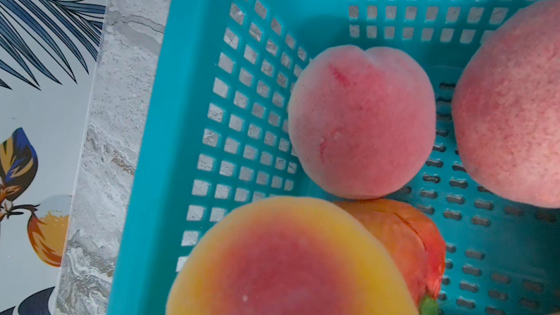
Report the depth value at the basket. Tell me briefly.

It's roughly 14.6 centimeters from the lens.

Distance of the pink-red peach @ (x=363, y=100) from the lens? Tell me briefly.

12.4 centimeters from the camera.

For a 4.7 centimeters opening, is the pink-red peach @ (x=363, y=100) narrow enough?

Nope

